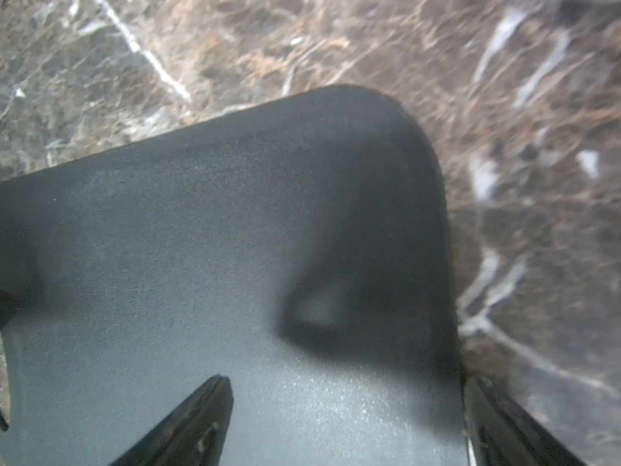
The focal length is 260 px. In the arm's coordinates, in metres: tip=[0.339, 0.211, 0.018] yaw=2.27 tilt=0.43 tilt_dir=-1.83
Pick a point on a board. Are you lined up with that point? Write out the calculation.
Board: pixel (177, 241)
Where the gripper would land: (349, 373)
Gap right in the image ≈ -0.081 m
Gap up in the image ≈ 0.046 m
Image right, in the arm's axes = (cos(yaw), sin(yaw)) = (cos(2.27), sin(2.27)) = (-0.644, 0.765)
Image up, in the arm's axes = (-sin(yaw), cos(yaw)) = (-0.765, -0.644)
Move = gap right × image right + gap up × image up = -0.081 × (-0.644, 0.765) + 0.046 × (-0.765, -0.644) = (0.017, -0.092) m
Goal = tip + move = (0.339, 0.211) + (0.017, -0.092) = (0.356, 0.119) m
Length of the move = √(0.017² + (-0.092)²) = 0.094 m
Lined up (within 0.02 m)? 0.094 ≥ 0.02, so no
